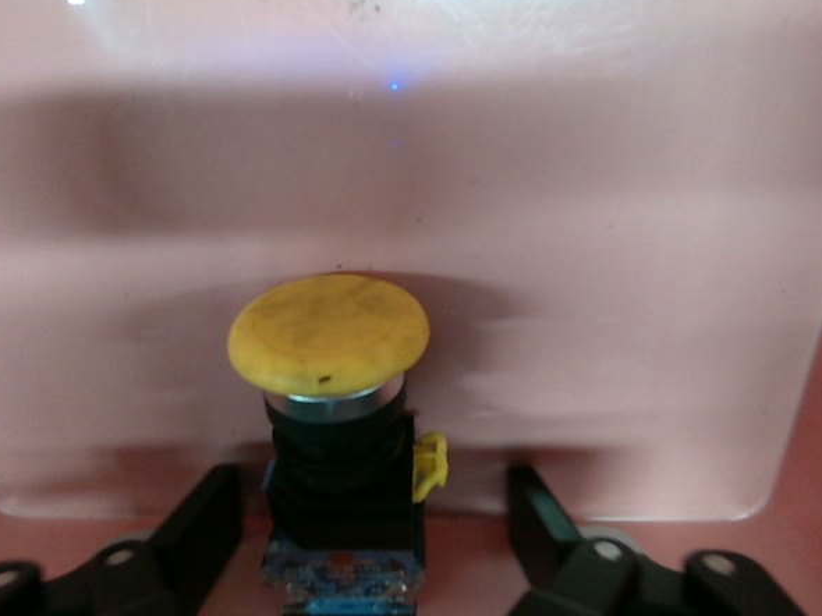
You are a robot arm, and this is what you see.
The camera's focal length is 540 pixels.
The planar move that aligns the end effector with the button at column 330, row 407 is 0.2 inches left and 1.7 inches up.
